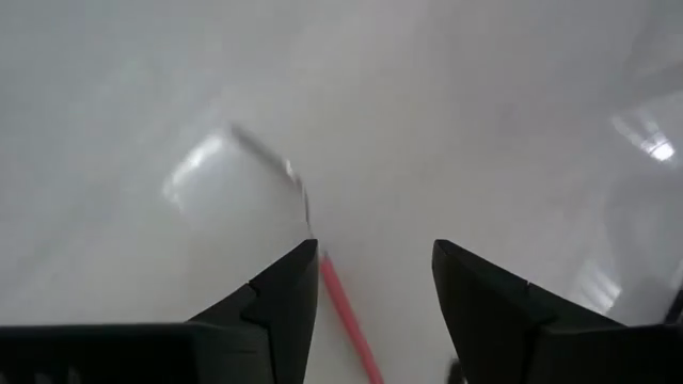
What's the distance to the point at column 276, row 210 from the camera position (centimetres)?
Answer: Somewhere near 26.5 centimetres.
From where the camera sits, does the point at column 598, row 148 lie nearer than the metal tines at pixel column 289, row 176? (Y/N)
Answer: N
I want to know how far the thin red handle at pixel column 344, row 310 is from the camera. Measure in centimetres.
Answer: Somewhere near 27.0 centimetres.
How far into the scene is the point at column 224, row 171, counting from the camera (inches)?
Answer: Approximately 10.1 inches.
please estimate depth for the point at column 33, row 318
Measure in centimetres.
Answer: About 21.7 centimetres.
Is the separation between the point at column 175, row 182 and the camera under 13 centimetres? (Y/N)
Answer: N
